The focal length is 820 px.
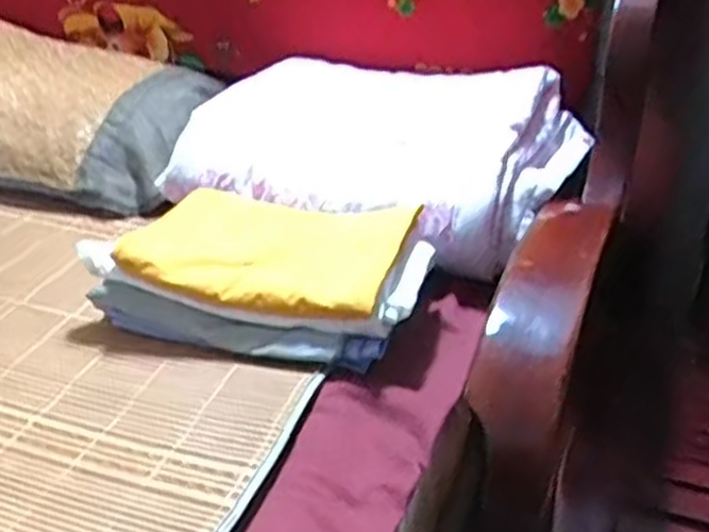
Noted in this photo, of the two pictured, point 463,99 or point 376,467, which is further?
point 463,99

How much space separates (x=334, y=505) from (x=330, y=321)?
16.7 centimetres

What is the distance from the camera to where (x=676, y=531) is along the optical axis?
0.748 m

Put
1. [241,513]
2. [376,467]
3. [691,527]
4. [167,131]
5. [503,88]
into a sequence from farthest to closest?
[167,131], [503,88], [691,527], [376,467], [241,513]

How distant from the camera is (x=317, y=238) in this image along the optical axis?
0.870m

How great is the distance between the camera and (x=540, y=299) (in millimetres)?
694

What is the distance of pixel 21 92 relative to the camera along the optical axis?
1.128 metres

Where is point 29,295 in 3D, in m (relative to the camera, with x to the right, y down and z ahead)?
(-0.351, 0.032, 0.877)

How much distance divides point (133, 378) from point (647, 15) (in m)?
0.731

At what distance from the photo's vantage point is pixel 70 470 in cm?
65.0

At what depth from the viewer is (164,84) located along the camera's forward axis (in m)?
1.152

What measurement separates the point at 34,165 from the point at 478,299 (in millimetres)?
605

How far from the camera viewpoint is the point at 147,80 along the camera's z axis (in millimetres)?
1179

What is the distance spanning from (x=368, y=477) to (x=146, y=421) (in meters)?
0.195

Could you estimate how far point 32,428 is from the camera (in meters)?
0.696

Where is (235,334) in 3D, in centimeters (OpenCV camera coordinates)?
(-11.0, 6.3, 75.6)

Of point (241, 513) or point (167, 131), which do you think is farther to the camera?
point (167, 131)

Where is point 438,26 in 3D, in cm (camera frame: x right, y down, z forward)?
(11.8, -33.7, 116.0)

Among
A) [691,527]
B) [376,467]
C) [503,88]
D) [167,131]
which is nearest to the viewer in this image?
[376,467]

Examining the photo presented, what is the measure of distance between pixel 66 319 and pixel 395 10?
628 millimetres

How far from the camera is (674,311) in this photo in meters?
1.187

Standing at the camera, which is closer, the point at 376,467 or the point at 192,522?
the point at 192,522

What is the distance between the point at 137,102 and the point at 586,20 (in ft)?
2.001
